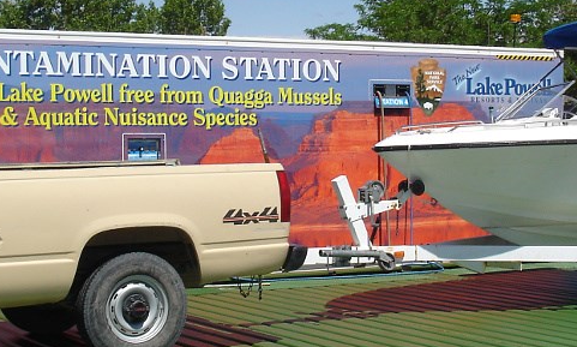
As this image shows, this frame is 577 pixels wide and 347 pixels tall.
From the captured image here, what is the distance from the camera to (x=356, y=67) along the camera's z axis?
44.4 ft

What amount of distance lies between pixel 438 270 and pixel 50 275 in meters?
6.64

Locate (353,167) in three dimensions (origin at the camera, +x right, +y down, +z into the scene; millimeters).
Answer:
(763, -70, 13558)

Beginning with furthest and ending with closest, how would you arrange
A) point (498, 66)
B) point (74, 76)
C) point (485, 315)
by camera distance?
point (498, 66) → point (74, 76) → point (485, 315)

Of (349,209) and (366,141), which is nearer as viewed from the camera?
(349,209)

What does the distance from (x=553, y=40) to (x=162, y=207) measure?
620 centimetres

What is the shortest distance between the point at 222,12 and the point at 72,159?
2922 cm

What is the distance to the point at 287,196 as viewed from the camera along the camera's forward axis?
27.7 ft

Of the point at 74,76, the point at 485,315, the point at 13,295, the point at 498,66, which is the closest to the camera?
the point at 13,295

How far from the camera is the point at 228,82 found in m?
12.9

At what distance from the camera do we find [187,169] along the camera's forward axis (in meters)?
8.02

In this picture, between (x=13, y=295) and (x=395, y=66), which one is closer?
(x=13, y=295)

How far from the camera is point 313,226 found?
1308cm

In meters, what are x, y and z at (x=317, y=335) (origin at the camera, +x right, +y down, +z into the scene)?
(0.22, 1.25, 8.87)

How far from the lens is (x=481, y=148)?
1012 cm

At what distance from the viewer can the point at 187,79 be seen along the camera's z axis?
41.5 feet

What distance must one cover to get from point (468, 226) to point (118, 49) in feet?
15.2

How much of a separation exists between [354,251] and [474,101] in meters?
5.09

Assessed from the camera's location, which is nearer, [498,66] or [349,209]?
[349,209]

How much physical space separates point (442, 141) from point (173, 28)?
30427mm

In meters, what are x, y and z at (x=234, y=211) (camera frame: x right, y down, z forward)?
(-0.38, 0.27, 8.14)

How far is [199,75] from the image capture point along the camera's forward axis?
12716mm

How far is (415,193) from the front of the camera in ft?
35.0
